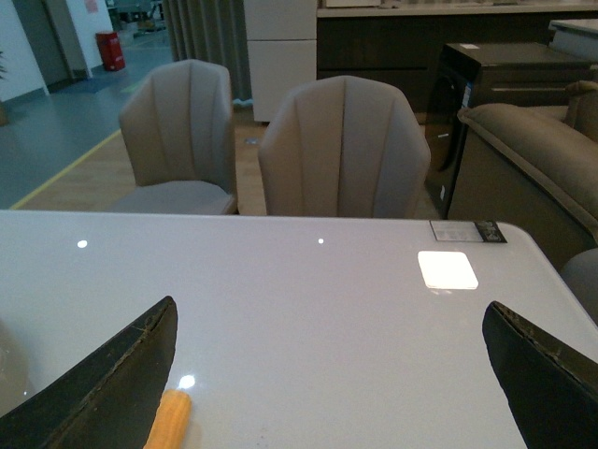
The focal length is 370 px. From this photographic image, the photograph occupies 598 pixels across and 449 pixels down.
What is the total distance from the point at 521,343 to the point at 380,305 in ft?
1.752

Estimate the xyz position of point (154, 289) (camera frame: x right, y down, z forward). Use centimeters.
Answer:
(-24.8, 10.4, 63.5)

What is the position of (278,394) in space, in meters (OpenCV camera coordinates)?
(-0.026, 0.208, 0.466)

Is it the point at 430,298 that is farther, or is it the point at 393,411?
the point at 430,298

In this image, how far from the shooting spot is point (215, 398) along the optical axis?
0.455 metres

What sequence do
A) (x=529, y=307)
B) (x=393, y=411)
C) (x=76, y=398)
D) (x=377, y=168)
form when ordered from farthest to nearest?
(x=377, y=168) > (x=529, y=307) > (x=393, y=411) > (x=76, y=398)

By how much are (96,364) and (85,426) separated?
1.2cm

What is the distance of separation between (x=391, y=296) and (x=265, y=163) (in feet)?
1.668

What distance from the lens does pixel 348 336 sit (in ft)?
1.797

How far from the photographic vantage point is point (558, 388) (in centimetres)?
7.5

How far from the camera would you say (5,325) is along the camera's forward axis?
1.828 ft

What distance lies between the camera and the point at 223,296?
0.618m

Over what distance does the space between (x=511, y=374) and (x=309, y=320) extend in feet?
1.638

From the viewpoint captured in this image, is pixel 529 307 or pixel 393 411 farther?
pixel 529 307

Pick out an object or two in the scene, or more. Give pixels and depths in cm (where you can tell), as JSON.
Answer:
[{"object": "sofa", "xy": [533, 159]}, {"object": "small label", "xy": [467, 231], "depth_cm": 78.2}]

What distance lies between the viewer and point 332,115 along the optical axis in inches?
39.47

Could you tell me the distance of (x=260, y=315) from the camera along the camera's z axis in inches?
22.93

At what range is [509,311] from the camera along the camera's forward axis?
9.3cm
